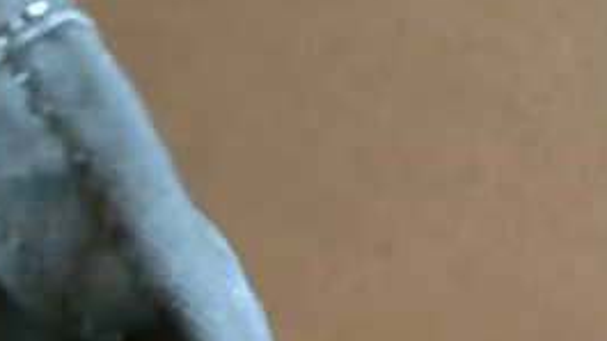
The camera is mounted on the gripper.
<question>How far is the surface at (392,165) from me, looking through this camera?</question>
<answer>26.3 cm.</answer>
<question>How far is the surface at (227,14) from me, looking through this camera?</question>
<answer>22.6 cm.</answer>
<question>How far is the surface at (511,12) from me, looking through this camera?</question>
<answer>22.3 cm.</answer>
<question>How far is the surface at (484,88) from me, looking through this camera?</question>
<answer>24.2 cm.</answer>
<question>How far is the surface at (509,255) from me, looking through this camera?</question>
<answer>29.1 cm.</answer>
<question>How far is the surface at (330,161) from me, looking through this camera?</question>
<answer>26.2 cm.</answer>
